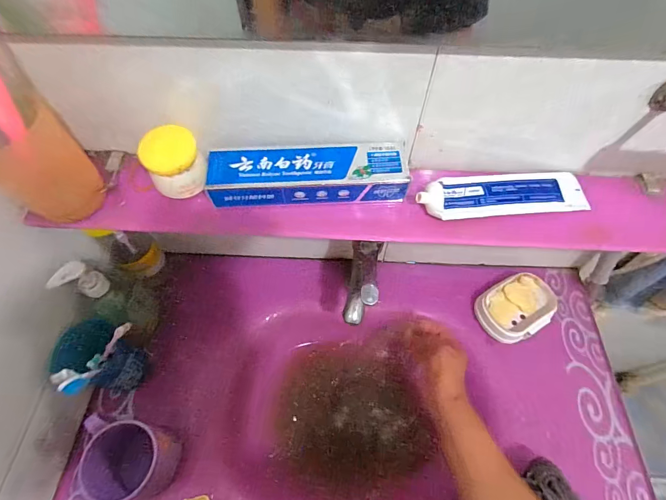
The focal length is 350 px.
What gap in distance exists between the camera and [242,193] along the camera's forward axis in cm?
38.1

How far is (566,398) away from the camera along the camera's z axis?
53.9cm

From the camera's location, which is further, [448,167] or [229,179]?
[448,167]

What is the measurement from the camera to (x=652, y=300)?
60.8cm

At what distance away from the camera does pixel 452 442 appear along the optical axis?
0.41 m

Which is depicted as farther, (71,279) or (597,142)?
(71,279)

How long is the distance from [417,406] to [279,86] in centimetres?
49.5

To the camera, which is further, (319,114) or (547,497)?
(547,497)

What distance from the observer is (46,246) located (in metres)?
0.42

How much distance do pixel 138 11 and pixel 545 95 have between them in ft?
1.97

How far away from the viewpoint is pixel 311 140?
15.16 inches

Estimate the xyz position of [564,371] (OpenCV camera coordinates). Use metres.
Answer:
(0.367, 0.192, 0.558)

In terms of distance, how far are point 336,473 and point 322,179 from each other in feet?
1.46

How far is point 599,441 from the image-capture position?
50.6 centimetres

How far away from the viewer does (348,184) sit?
0.38 metres

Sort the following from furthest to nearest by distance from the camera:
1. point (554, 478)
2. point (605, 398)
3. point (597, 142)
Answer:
point (605, 398) → point (554, 478) → point (597, 142)

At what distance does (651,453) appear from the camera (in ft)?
4.24

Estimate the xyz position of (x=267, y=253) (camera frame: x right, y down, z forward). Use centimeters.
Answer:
(-12.0, 0.6, 64.3)

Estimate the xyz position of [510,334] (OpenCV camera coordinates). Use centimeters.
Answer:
(27.9, 13.4, 55.5)

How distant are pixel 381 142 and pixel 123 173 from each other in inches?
11.89

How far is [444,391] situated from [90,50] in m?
0.54

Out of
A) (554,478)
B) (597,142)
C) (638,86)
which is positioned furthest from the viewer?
(554,478)

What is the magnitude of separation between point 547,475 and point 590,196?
34.5 cm
